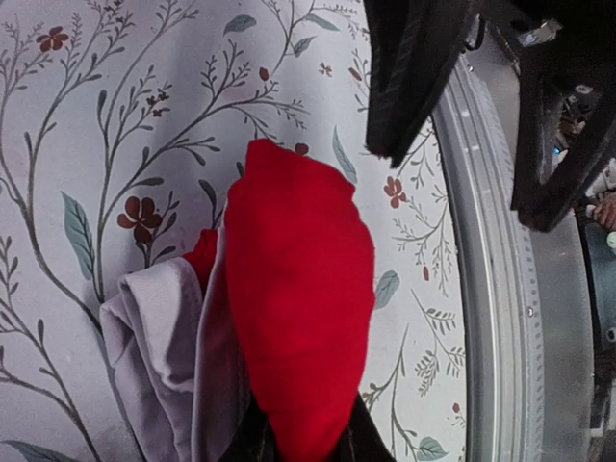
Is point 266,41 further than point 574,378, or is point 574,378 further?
point 574,378

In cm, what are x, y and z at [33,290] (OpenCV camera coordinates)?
(-8.2, 1.9, 7.4)

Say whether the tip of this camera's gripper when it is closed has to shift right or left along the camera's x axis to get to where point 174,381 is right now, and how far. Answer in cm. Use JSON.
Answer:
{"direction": "left", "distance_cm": 3.7}

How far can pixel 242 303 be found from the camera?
72 millimetres

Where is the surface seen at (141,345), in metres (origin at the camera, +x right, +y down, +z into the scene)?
(-0.045, 0.032, 0.077)

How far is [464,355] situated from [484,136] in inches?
8.63

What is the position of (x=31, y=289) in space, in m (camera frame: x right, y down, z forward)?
(-0.083, 0.019, 0.074)

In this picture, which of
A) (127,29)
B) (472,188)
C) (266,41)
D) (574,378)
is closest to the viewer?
(127,29)

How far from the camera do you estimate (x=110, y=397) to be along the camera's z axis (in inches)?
3.11

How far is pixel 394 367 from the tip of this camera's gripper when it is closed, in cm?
6.8

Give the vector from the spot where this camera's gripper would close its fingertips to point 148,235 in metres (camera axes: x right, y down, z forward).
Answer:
(-0.052, -0.049, 0.007)

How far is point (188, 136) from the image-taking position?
0.117 meters

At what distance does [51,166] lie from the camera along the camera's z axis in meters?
0.085

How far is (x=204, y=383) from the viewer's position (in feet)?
0.252

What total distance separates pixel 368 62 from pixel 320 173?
0.159m

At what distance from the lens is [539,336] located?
0.855 feet

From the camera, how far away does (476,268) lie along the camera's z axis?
0.223 meters

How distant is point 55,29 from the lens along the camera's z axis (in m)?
0.092

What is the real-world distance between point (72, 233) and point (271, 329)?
7.1 cm

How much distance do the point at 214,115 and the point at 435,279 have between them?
0.147 metres

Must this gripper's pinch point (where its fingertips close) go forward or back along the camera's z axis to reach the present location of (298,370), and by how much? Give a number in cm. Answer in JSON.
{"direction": "back", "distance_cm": 2.8}

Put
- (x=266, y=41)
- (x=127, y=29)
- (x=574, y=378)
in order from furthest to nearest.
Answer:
(x=574, y=378), (x=266, y=41), (x=127, y=29)

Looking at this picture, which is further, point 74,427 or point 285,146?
point 285,146

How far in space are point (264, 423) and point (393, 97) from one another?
80 mm

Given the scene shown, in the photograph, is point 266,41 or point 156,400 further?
point 266,41

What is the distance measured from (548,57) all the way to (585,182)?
0.057 m

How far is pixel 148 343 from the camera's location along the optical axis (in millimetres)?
76
